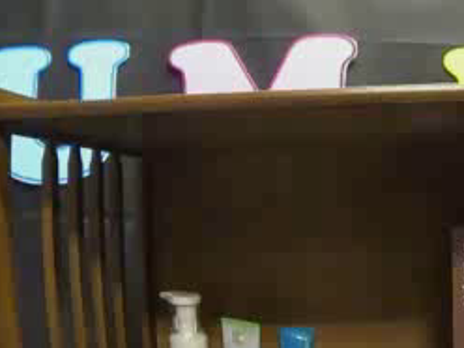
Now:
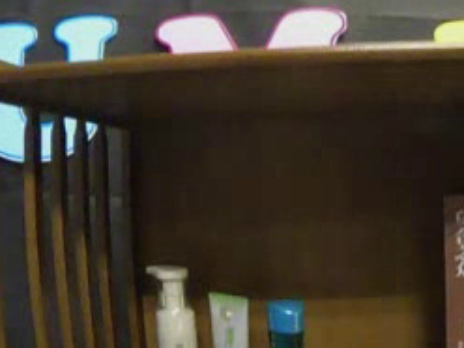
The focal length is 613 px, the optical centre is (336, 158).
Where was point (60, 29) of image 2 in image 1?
[74, 52]
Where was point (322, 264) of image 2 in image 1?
[332, 291]
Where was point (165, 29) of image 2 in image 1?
[177, 54]
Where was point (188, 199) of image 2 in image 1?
[201, 227]
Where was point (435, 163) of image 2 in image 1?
[442, 193]
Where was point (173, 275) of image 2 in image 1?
[186, 301]
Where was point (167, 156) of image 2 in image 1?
[180, 185]
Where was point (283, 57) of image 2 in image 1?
[294, 98]
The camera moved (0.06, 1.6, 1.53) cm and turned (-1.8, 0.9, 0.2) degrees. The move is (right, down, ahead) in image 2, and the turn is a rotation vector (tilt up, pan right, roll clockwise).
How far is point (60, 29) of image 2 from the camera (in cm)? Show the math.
Match in image 1: (74, 52)
Lens distortion: too large to triangulate
Depth by eye ≈ 113.3 cm
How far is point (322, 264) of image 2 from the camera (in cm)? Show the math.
Match in image 1: (332, 291)
Lens distortion: too large to triangulate
Depth by eye ≈ 72.8 cm
